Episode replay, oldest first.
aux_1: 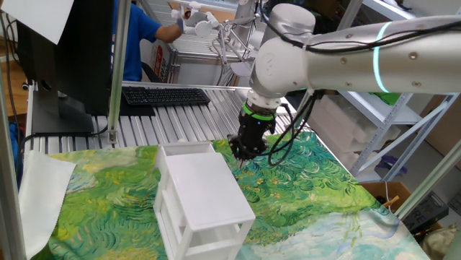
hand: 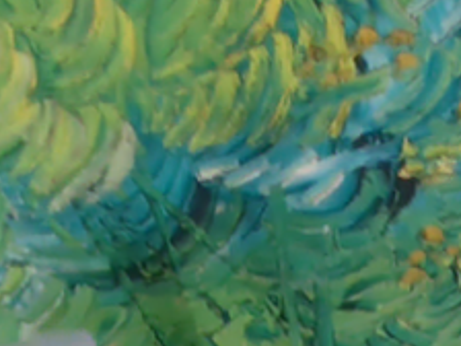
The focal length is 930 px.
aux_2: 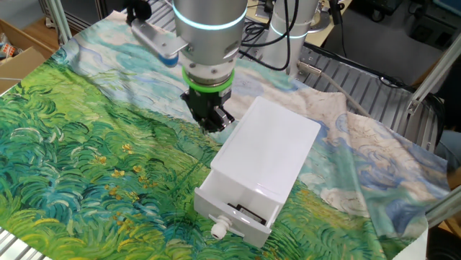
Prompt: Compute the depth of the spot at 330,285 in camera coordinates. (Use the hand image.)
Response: Measured from the camera, the spot at 330,285 is 47 cm away.

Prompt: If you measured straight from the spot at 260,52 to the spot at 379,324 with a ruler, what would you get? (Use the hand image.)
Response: Going straight from the spot at 260,52 to the spot at 379,324 covers 15 cm.

